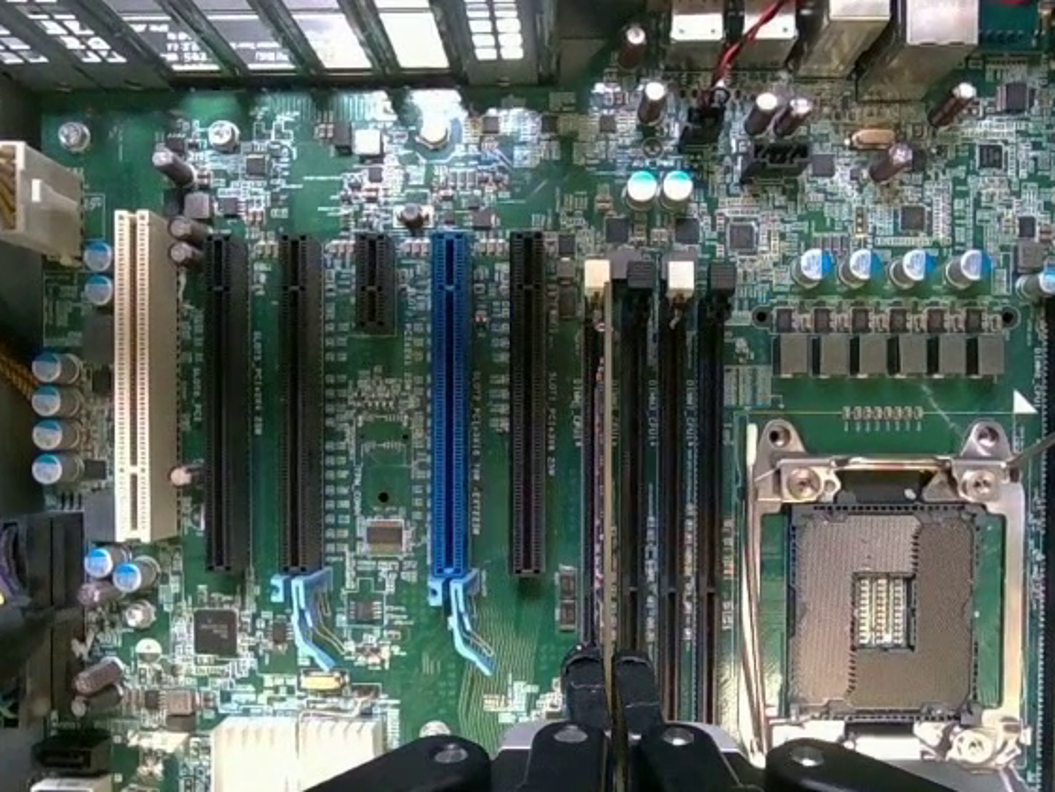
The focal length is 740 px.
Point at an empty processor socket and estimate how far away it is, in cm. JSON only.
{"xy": [884, 595], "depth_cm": 19.8}
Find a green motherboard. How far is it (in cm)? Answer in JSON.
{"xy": [377, 452], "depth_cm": 20.3}
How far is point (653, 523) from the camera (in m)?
0.20
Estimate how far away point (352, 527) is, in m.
0.20
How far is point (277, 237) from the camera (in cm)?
20.2
